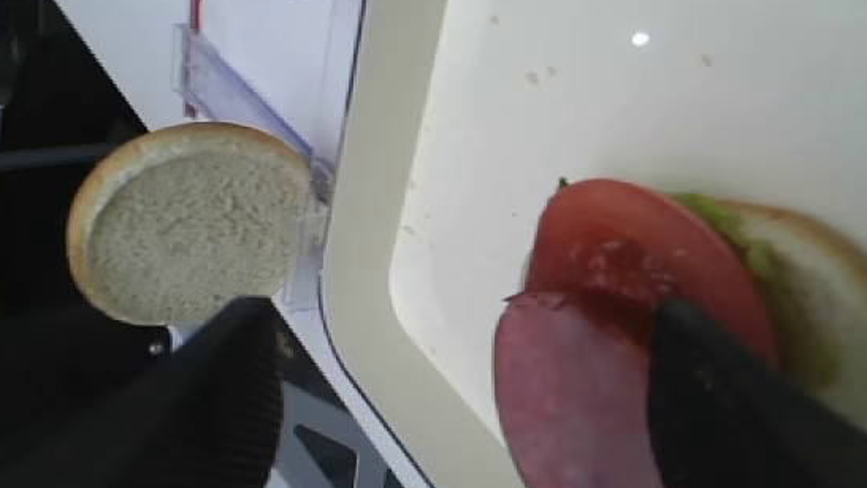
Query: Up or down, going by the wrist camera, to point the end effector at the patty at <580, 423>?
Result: down
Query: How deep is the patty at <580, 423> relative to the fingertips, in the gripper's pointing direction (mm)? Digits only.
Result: 24
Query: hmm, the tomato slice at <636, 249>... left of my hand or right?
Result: right
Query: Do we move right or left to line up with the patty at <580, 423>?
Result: right
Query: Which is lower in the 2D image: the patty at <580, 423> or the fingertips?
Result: the patty at <580, 423>
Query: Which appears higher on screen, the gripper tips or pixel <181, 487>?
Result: the gripper tips
